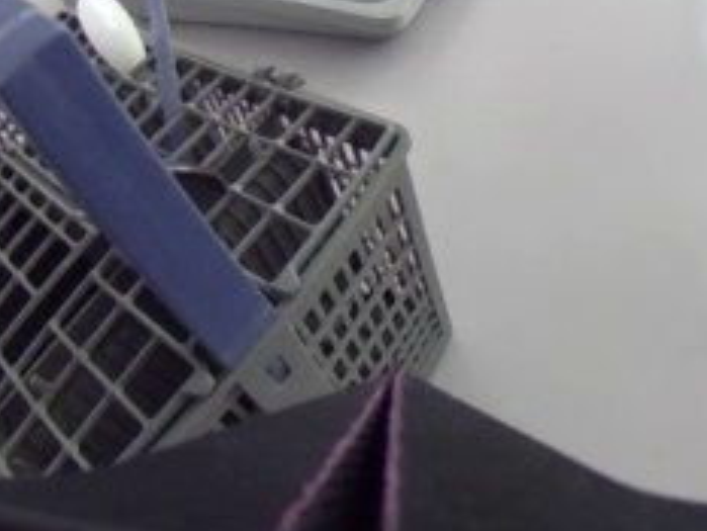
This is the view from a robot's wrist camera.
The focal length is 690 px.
point 153,399 range from camera (centimetres) ... 17.0
line length point 153,399 to point 156,119 (centimetres) ... 10.5
point 156,119 camera range (centimetres) ... 23.0
point 274,383 depth value (centimetres) ... 17.8
far object point 377,268 vs point 696,162 ... point 696,162
point 338,365 or point 493,295 farther away ... point 493,295
